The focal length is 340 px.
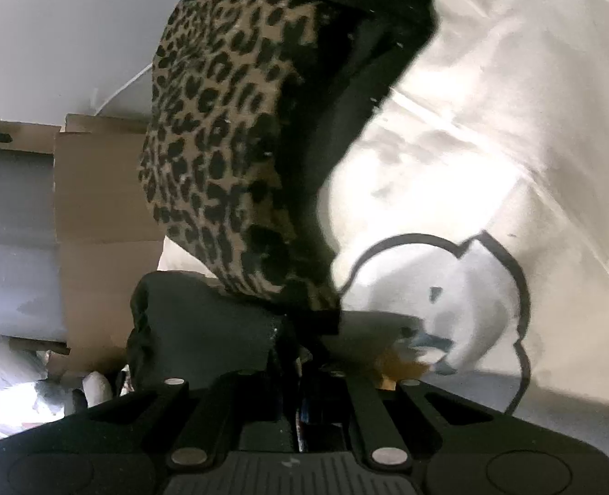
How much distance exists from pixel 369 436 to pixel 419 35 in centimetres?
15.7

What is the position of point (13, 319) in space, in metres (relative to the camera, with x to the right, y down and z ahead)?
(-0.814, 0.179, 0.684)

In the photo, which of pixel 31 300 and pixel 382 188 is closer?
pixel 382 188

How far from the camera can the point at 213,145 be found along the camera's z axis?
19.1cm

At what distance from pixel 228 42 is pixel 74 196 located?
1.237 feet

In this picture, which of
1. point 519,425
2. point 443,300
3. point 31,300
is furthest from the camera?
point 31,300

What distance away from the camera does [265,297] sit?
0.591 feet

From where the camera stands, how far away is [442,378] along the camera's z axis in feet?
0.38

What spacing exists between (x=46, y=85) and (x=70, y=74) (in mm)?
40

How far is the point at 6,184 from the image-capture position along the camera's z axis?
22.73 inches

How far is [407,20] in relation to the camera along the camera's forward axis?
0.416ft

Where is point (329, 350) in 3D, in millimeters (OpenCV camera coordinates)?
(13, 50, 160)

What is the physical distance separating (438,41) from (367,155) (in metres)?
0.07

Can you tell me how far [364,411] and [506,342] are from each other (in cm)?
6.2

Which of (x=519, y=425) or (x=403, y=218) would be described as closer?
(x=519, y=425)

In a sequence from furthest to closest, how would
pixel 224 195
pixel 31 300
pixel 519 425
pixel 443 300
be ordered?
pixel 31 300 > pixel 224 195 > pixel 443 300 > pixel 519 425

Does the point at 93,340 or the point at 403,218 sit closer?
the point at 403,218

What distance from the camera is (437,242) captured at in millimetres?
119

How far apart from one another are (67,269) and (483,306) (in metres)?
0.70

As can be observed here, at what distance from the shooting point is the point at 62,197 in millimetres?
416

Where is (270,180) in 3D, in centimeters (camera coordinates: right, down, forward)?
(-1.6, -3.3, 16.4)

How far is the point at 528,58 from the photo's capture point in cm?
8.5

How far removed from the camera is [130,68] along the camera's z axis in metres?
0.35
